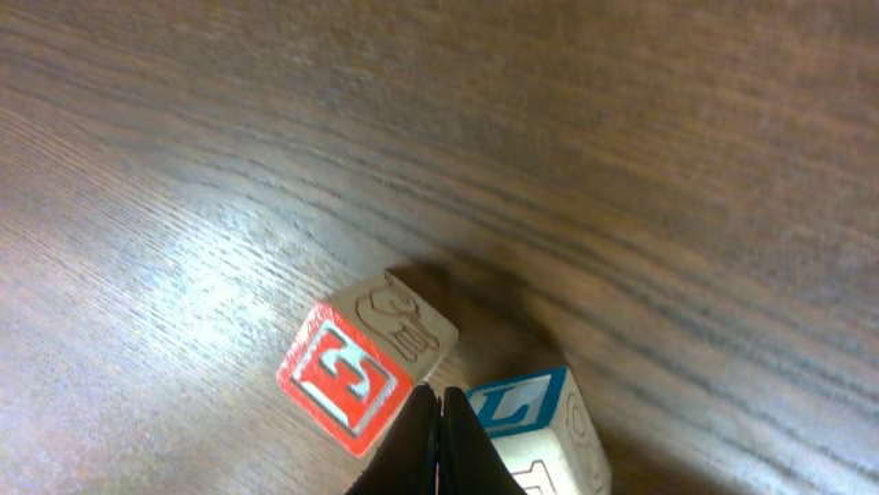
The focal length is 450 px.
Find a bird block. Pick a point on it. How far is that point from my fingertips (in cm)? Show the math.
Where the fingertips would meet: pixel (434, 410), depth ≈ 9.5 cm
Bird block: pixel (374, 341), depth ≈ 10.1 cm
Forward = object depth − fingertip depth = 10.1 − 9.5 = 0.6 cm
Right of the fingertips ≈ -1.4 cm
Down from the fingertips ≈ -1.3 cm
Straight-line distance = √(forward² + right² + down²) = √(0.6² + (-1.4)² + (-1.3)²) = 2.0 cm
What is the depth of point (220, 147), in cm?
14.6
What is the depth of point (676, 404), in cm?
10.7
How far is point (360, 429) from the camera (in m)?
0.106
